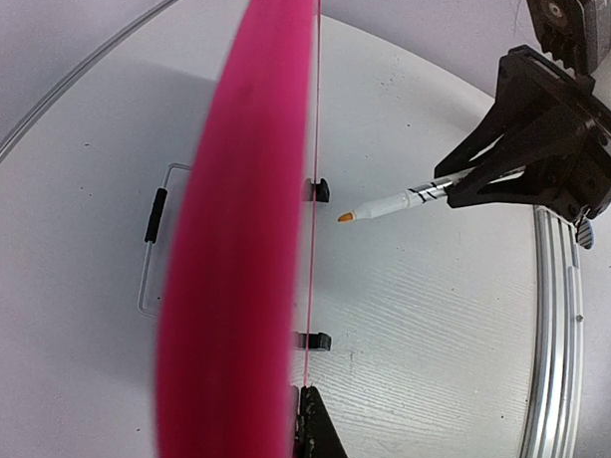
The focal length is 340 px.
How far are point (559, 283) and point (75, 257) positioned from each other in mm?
605

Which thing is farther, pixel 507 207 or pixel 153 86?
pixel 507 207

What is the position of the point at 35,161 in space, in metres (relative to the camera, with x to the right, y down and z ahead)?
(-0.314, -0.078, 0.303)

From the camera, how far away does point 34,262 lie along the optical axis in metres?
0.259

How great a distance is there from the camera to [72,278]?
0.265m

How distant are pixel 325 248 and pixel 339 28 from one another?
44.7 centimetres

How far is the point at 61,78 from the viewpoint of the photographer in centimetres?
36.3

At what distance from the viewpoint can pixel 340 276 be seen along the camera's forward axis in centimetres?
33.3

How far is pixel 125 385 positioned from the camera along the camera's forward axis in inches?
9.39

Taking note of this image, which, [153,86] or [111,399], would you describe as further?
[153,86]

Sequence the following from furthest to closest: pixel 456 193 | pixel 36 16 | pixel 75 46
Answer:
pixel 75 46, pixel 36 16, pixel 456 193

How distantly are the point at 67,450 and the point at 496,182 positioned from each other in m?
0.380

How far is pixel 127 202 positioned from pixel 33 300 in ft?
0.456

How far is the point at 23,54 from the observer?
28.2 cm

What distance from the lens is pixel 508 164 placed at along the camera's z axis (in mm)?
148

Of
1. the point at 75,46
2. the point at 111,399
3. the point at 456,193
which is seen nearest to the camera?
the point at 456,193

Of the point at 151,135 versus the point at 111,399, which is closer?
the point at 111,399

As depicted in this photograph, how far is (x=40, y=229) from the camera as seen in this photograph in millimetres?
274

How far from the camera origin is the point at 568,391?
0.319m

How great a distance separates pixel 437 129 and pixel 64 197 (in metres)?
0.506

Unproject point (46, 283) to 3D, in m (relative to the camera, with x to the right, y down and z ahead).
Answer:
(-0.245, 0.052, 0.254)

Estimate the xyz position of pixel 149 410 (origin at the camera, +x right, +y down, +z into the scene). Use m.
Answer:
(-0.129, 0.153, 0.235)

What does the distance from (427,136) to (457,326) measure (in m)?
0.272
